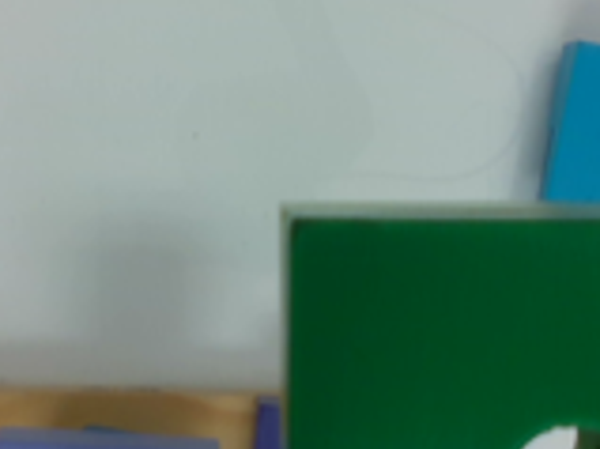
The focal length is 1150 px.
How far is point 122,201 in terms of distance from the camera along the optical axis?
0.472 meters

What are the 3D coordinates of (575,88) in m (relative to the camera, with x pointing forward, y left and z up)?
(0.460, -0.108, 0.054)

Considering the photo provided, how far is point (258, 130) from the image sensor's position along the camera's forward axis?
1.557 feet

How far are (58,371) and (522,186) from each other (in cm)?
20.6

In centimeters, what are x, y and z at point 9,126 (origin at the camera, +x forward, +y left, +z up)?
(46.7, 11.8, 4.0)

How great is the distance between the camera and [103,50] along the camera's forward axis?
18.46 inches

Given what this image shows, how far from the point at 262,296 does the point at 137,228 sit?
15.74 inches

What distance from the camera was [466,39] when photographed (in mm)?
479

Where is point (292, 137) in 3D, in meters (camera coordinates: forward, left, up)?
(0.476, 0.003, 0.036)

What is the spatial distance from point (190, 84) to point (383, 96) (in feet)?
0.261

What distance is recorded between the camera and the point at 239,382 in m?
0.477

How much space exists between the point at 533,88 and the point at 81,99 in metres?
0.187

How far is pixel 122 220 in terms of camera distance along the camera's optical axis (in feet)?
1.549

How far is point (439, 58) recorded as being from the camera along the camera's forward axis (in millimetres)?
479

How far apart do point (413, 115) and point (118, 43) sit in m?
0.125

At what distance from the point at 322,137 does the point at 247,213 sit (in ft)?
0.145

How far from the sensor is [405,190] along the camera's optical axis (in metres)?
0.480

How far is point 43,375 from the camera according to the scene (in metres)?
0.471

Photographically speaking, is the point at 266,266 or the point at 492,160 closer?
the point at 266,266

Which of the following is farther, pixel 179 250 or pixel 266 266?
pixel 179 250
